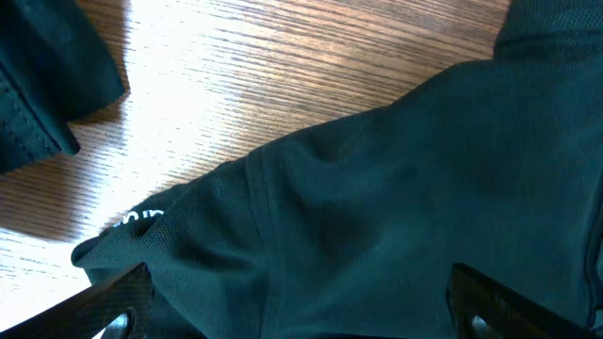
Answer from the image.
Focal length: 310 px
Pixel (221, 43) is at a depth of 121 mm.
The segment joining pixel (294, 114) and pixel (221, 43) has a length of 40 mm.
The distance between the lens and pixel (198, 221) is 119 mm.
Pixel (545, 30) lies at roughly 115 mm from the camera.
